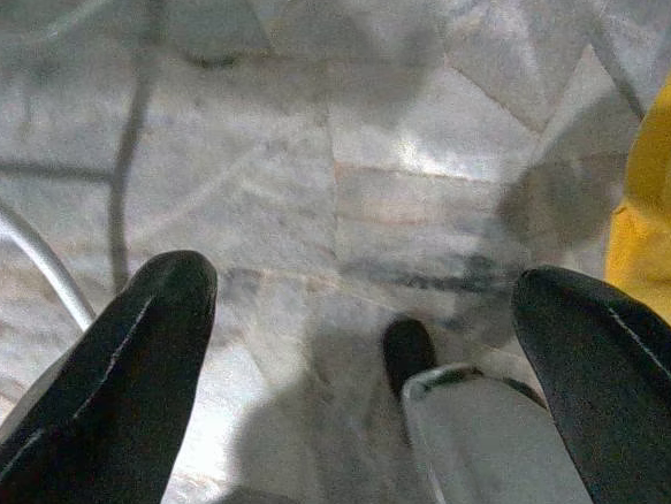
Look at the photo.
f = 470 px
pixel x=553, y=196 range from camera: 658 mm
pixel x=132, y=116 observed depth: 689 mm
measured depth of pixel x=310, y=404: 660 mm
pixel x=312, y=189 depth value: 673 mm
pixel x=503, y=112 range from camera: 666 mm
depth to pixel x=470, y=107: 668 mm
